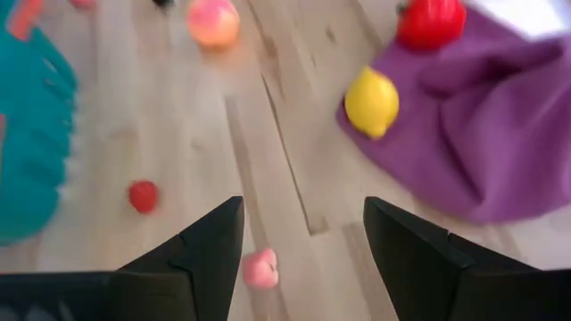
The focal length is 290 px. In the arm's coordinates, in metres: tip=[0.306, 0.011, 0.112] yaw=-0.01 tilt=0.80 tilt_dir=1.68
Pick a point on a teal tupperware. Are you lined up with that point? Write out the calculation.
Teal tupperware: at (38, 83)
Going straight down, the gripper lands at: (317, 251)
Error right in the image ≈ -0.218 m
Error up in the image ≈ 0.124 m
Image right, in the arm's axes = (cos(yaw), sin(yaw)) = (cos(-0.01), sin(-0.01)) = (1.000, -0.010)
Image up, in the arm's axes = (-sin(yaw), cos(yaw)) = (0.010, 1.000)
Move = error right × image right + error up × image up = -0.218 × (1.000, -0.010) + 0.124 × (0.010, 1.000) = (-0.217, 0.126) m
New position = tip + move = (0.306, 0.011) + (-0.217, 0.126) = (0.089, 0.137) m
Distance to move = √((-0.217)² + 0.126²) = 0.251 m
Lined up (within 0.02 m)? 0.251 ≥ 0.02, so no
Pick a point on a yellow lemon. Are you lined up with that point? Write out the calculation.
Yellow lemon: at (371, 97)
Going straight down, the gripper lands at: (317, 251)
Error right in the image ≈ 0.050 m
Error up in the image ≈ 0.119 m
Image right, in the arm's axes = (cos(yaw), sin(yaw)) = (cos(-0.01), sin(-0.01)) = (1.000, -0.010)
Image up, in the arm's axes = (-sin(yaw), cos(yaw)) = (0.010, 1.000)
Move = error right × image right + error up × image up = 0.050 × (1.000, -0.010) + 0.119 × (0.010, 1.000) = (0.051, 0.118) m
New position = tip + move = (0.306, 0.011) + (0.051, 0.118) = (0.357, 0.129) m
Distance to move = √(0.051² + 0.118²) = 0.129 m
Lined up (within 0.02 m)? 0.129 ≥ 0.02, so no
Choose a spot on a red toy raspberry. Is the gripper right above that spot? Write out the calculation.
Red toy raspberry: at (144, 191)
Going straight down, the gripper lands at: (317, 251)
Error right in the image ≈ -0.140 m
Error up in the image ≈ 0.047 m
Image right, in the arm's axes = (cos(yaw), sin(yaw)) = (cos(-0.01), sin(-0.01)) = (1.000, -0.010)
Image up, in the arm's axes = (-sin(yaw), cos(yaw)) = (0.010, 1.000)
Move = error right × image right + error up × image up = -0.140 × (1.000, -0.010) + 0.047 × (0.010, 1.000) = (-0.140, 0.048) m
New position = tip + move = (0.306, 0.011) + (-0.140, 0.048) = (0.166, 0.059) m
Distance to move = √((-0.140)² + 0.048²) = 0.148 m
Lined up (within 0.02 m)? 0.148 ≥ 0.02, so no
